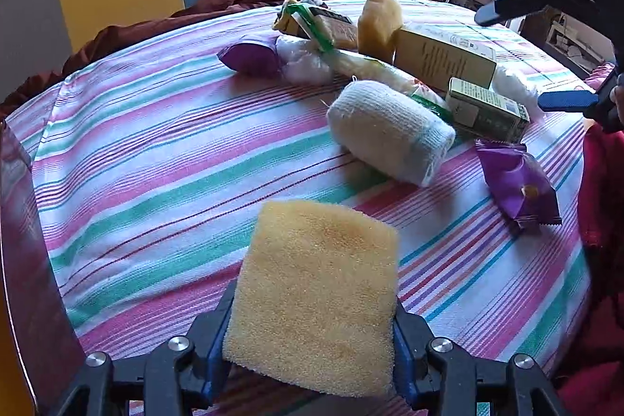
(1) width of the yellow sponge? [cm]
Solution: I'd estimate 5cm.
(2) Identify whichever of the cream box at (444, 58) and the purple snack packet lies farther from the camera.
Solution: Farther: the cream box
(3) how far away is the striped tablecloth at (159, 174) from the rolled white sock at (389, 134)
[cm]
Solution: 14cm
